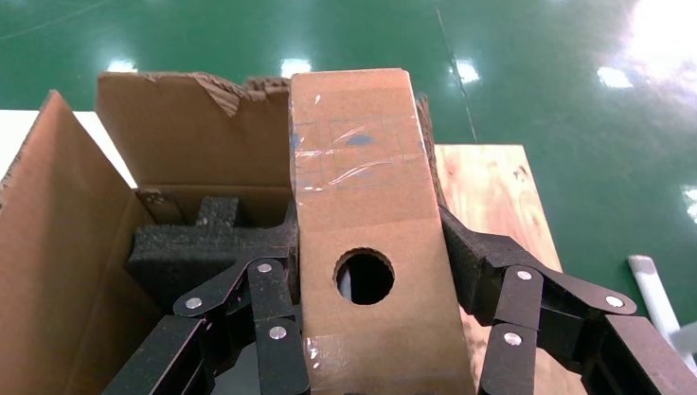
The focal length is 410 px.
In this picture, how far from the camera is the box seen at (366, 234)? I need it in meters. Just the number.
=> 0.140
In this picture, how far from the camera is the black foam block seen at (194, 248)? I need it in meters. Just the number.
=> 0.431
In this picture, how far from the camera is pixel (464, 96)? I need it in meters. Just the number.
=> 1.610
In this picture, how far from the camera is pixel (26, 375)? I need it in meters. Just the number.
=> 0.297
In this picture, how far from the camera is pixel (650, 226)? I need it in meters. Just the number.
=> 1.386
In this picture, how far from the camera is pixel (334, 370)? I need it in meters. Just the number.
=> 0.120
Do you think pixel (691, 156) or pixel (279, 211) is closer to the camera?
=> pixel (279, 211)
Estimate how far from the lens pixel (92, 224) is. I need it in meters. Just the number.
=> 0.379
